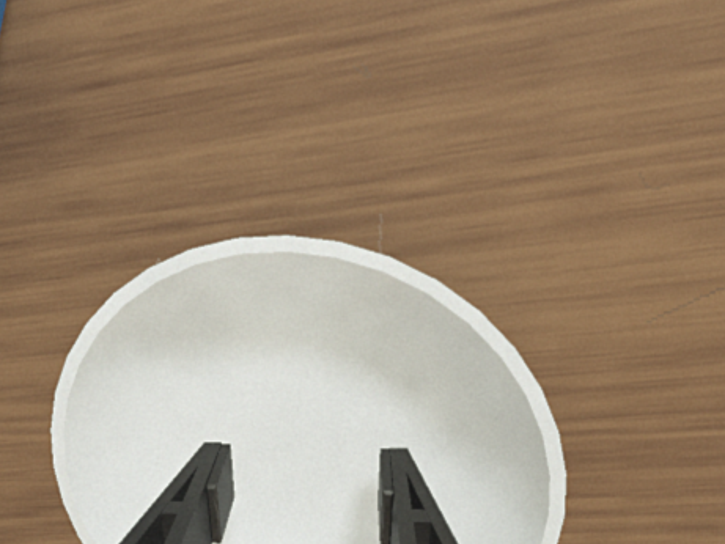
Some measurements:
Prompt: Now find how far the surface at [253, 3] is from the bowl at [304, 403]. (Unit: cm) Roughly is fine. Reply in plain English.
Response: The distance is about 9 cm.

Prompt: The bowl at [304, 403]: more than 20 cm from the lens or not? Return a boolean.
Response: false

Prompt: Tell me how far into the scene the surface at [62, 242] sits, measured from the camera. (Unit: cm) Roughly is fine. Reply in plain English.
Response: The camera is 13 cm from the surface at [62, 242].

